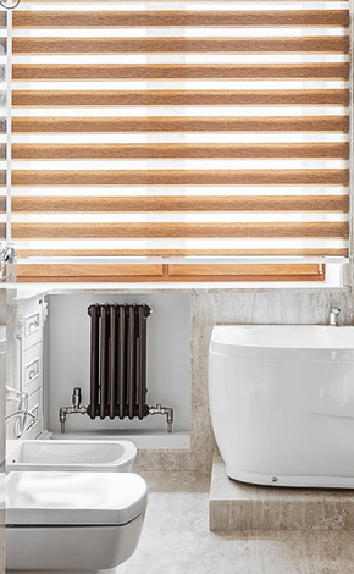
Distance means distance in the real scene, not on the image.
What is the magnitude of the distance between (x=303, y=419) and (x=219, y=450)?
0.68m

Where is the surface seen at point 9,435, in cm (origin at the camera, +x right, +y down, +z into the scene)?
(-62, 55, 366)

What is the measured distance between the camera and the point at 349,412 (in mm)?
3855

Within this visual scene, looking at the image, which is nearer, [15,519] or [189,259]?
[15,519]

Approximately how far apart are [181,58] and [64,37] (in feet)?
1.82

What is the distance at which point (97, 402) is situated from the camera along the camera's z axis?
4726mm

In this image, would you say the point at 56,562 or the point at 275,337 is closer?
the point at 56,562

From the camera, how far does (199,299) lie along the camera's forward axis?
4.62m

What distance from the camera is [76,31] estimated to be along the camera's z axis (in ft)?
15.0

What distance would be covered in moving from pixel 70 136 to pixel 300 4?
125 centimetres

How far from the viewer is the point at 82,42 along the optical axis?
4.58m

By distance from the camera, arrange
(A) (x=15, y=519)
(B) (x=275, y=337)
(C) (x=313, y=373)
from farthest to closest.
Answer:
(B) (x=275, y=337), (C) (x=313, y=373), (A) (x=15, y=519)

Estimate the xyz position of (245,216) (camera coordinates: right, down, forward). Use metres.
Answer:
(0.33, -0.33, 4.60)

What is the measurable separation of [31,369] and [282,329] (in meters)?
1.16

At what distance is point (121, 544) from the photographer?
97.4 inches

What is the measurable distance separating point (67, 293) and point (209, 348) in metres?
0.88

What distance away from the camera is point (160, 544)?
3664 millimetres

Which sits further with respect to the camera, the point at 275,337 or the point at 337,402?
the point at 275,337

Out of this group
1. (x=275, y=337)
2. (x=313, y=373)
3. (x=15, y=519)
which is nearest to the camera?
(x=15, y=519)

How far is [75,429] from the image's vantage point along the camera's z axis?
191 inches

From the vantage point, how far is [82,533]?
8.04 feet

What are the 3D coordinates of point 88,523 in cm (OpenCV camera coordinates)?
(-22, 59, 245)

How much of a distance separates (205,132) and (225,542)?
191 cm
